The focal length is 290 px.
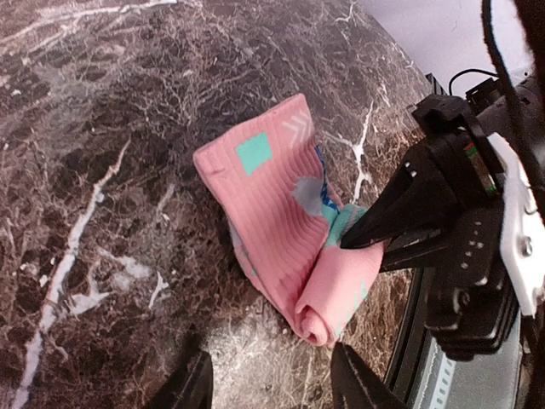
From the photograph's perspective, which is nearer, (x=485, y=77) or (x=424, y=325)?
(x=424, y=325)

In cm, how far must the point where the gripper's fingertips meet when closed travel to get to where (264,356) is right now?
6.6

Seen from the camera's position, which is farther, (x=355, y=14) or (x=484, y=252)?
(x=355, y=14)

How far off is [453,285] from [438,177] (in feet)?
0.20

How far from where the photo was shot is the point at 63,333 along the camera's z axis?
100 millimetres

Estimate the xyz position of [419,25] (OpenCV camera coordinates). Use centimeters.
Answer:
(34.3, -40.1, 50.4)

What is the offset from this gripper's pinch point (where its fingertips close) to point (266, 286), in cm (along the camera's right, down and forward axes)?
(-0.1, -1.0, 5.6)

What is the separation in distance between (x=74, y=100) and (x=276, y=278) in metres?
0.15

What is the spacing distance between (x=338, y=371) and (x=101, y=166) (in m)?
0.14

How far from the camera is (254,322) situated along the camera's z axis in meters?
0.15

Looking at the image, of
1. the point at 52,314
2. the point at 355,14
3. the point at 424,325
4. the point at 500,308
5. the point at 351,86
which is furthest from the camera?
the point at 355,14

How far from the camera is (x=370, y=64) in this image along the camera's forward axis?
0.36 m

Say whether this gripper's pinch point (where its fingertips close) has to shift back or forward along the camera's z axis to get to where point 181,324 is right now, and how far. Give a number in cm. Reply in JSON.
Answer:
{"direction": "forward", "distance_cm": 4.1}

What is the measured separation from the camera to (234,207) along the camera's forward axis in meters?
0.14

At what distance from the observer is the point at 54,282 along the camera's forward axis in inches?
4.14

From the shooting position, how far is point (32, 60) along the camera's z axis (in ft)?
0.41

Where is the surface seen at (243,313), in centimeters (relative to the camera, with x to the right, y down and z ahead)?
(-1.2, 5.8, 15.1)

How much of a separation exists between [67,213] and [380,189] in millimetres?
248

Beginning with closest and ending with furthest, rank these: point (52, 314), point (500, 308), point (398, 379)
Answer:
point (500, 308) → point (52, 314) → point (398, 379)

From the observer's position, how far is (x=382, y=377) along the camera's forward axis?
7.47 inches

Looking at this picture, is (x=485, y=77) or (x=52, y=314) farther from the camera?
(x=485, y=77)

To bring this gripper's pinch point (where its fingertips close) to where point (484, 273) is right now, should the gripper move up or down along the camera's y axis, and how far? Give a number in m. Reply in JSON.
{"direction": "up", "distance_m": 0.032}

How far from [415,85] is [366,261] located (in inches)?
17.02

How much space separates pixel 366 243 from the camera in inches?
6.23

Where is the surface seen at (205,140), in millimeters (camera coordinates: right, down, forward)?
(-37, -40, 174)

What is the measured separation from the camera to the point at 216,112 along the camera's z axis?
0.19m
